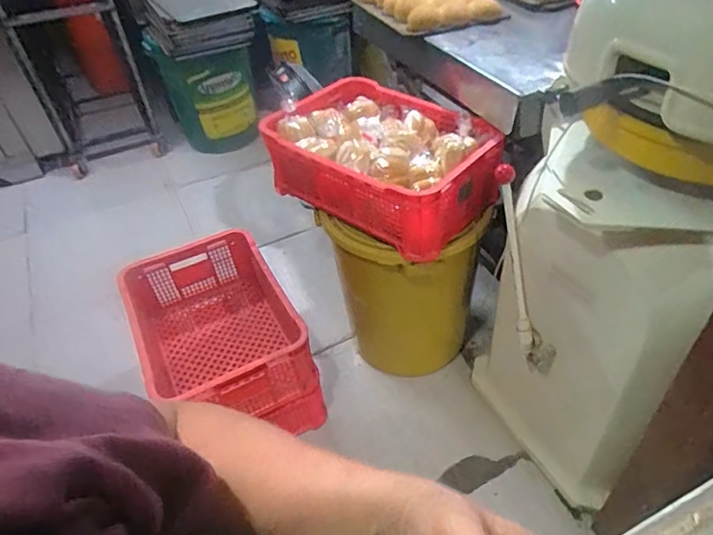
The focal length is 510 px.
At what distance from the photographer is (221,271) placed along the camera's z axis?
4.859ft

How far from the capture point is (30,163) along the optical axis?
210.8cm

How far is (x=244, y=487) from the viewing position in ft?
1.05

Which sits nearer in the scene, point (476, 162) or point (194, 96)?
point (476, 162)

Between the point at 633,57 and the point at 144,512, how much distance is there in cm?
77.1

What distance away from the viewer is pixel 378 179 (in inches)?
41.37

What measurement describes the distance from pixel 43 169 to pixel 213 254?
44.47 inches

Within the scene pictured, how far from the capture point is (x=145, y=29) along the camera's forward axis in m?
2.01

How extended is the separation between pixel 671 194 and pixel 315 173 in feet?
2.28

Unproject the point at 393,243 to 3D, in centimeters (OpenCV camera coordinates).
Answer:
(8.1, -5.3, 109.6)

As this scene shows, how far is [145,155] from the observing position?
226.3 cm

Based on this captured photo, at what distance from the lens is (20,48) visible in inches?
67.29

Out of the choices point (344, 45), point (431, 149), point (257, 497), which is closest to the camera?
point (257, 497)

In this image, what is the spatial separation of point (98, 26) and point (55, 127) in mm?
498

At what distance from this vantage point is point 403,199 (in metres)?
1.00

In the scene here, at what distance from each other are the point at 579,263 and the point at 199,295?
1.06 metres

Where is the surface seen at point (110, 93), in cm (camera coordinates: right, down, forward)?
(-112.1, -79.7, 243.1)

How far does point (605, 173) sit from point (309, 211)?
4.257 feet

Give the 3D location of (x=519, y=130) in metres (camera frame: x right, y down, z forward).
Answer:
(0.343, -0.288, 1.036)

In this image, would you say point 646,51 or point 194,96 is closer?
point 646,51

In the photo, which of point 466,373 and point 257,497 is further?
point 466,373

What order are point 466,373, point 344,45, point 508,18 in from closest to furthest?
point 508,18 → point 466,373 → point 344,45

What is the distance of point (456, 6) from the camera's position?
1.25 metres
